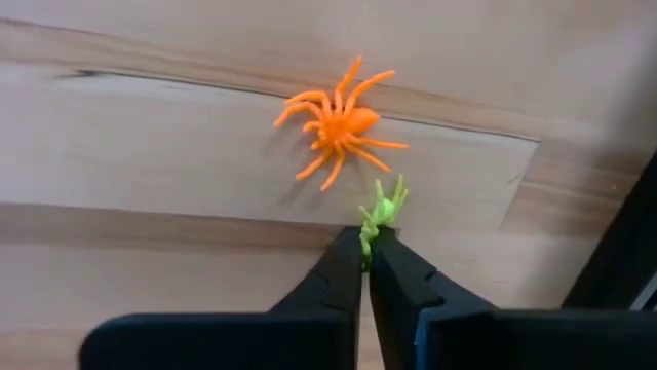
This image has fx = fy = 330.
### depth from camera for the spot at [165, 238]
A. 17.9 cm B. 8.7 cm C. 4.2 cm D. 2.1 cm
B.

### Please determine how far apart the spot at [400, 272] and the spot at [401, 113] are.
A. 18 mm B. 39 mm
B.

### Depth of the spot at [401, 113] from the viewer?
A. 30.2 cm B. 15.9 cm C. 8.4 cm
C.

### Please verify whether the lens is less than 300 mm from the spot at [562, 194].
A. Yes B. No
A.

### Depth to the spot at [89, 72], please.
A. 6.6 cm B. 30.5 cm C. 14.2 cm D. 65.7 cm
A.

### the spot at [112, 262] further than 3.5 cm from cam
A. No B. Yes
B.

